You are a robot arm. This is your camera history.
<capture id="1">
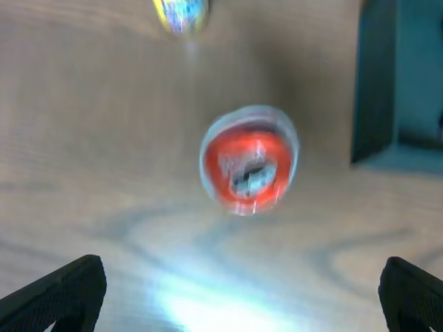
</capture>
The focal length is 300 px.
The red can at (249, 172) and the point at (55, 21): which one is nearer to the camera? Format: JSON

{"answer": "red can at (249, 172)"}

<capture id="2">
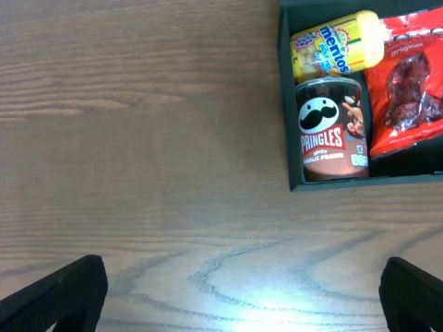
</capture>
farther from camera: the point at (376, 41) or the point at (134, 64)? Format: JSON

{"answer": "point at (134, 64)"}

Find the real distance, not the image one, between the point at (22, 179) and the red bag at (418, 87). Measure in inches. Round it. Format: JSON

{"answer_in": 19}

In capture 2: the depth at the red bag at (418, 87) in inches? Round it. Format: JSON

{"answer_in": 11}

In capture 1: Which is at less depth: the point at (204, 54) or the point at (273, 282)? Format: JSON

{"answer": "point at (273, 282)"}

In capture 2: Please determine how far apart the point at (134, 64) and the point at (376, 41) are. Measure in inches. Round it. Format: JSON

{"answer_in": 11}

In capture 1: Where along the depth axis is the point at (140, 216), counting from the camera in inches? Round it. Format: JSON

{"answer_in": 12}

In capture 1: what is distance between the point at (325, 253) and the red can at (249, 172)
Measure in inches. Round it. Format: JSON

{"answer_in": 5}

